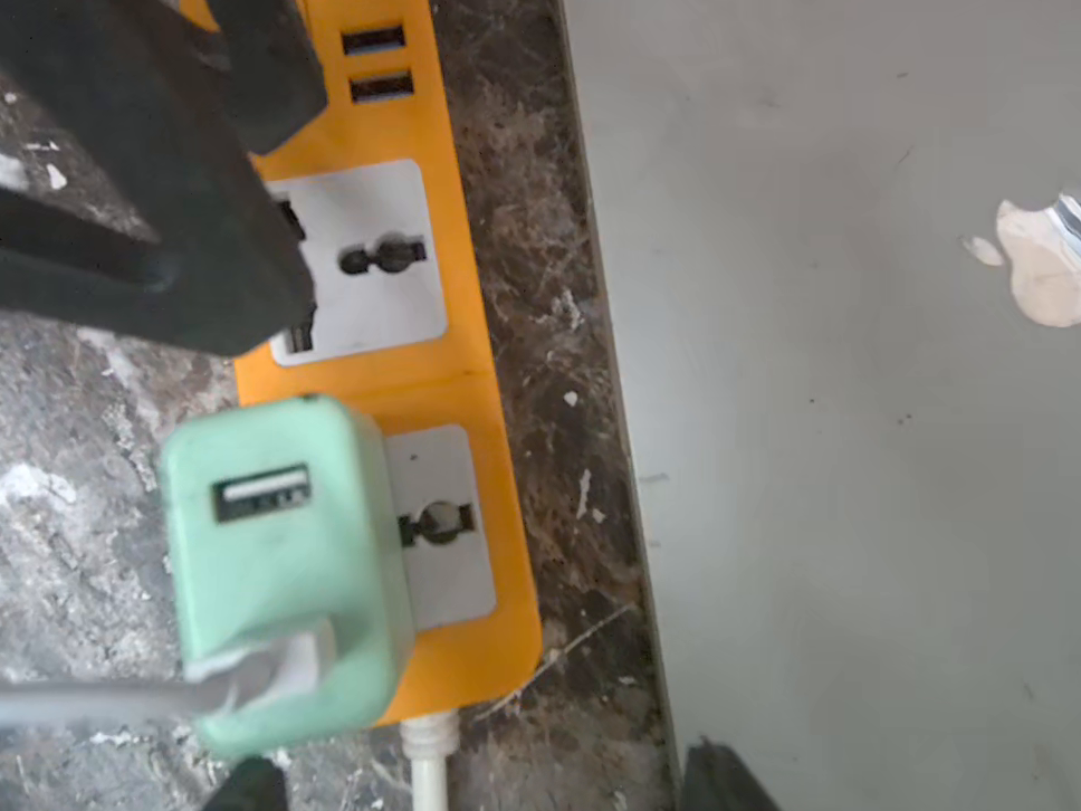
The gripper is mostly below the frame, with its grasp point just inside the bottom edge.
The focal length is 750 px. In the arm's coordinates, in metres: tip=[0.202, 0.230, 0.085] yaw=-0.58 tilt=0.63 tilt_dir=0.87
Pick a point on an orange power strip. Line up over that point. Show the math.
Orange power strip: pixel (461, 661)
Going straight down, the gripper lands at: (465, 698)
Error right in the image ≈ -0.001 m
Error up in the image ≈ 0.007 m
Image right, in the arm's axes = (cos(yaw), sin(yaw)) = (cos(-0.58), sin(-0.58)) = (0.836, -0.548)
Image up, in the arm's axes = (-sin(yaw), cos(yaw)) = (0.548, 0.836)
Move = error right * image right + error up * image up = -0.001 * (0.836, -0.548) + 0.007 * (0.548, 0.836) = (0.003, 0.006) m
Target = tip + move = (0.202, 0.230) + (0.003, 0.006) = (0.205, 0.236) m
Length of the move = sqrt(0.003^2 + 0.006^2) = 0.007 m
Already lined up (within 0.02 m)? 0.007 < 0.02, so yes
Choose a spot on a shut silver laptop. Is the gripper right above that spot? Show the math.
Shut silver laptop: pixel (1042, 511)
Going straight down, the gripper lands at: (465, 698)
Error right in the image ≈ 0.129 m
Error up in the image ≈ 0.033 m
Image right, in the arm's axes = (cos(yaw), sin(yaw)) = (cos(-0.58), sin(-0.58)) = (0.836, -0.548)
Image up, in the arm's axes = (-sin(yaw), cos(yaw)) = (0.548, 0.836)
Move = error right * image right + error up * image up = 0.129 * (0.836, -0.548) + 0.033 * (0.548, 0.836) = (0.126, -0.043) m
Target = tip + move = (0.202, 0.230) + (0.126, -0.043) = (0.328, 0.187) m
Length of the move = sqrt(0.126^2 + (-0.043)^2) = 0.133 m
Lined up (within 0.02 m)? 0.133 >= 0.02, so no
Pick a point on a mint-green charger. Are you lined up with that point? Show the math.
Mint-green charger: pixel (283, 555)
Going straight down, the gripper lands at: (465, 698)
Error right in the image ≈ -0.027 m
Error up in the image ≈ 0.028 m
Image right, in the arm's axes = (cos(yaw), sin(yaw)) = (cos(-0.58), sin(-0.58)) = (0.836, -0.548)
Image up, in the arm's axes = (-sin(yaw), cos(yaw)) = (0.548, 0.836)
Move = error right * image right + error up * image up = -0.027 * (0.836, -0.548) + 0.028 * (0.548, 0.836) = (-0.007, 0.038) m
Target = tip + move = (0.202, 0.230) + (-0.007, 0.038) = (0.195, 0.268) m
Length of the move = sqrt((-0.007)^2 + 0.038^2) = 0.039 m
Lined up (within 0.02 m)? 0.039 >= 0.02, so no
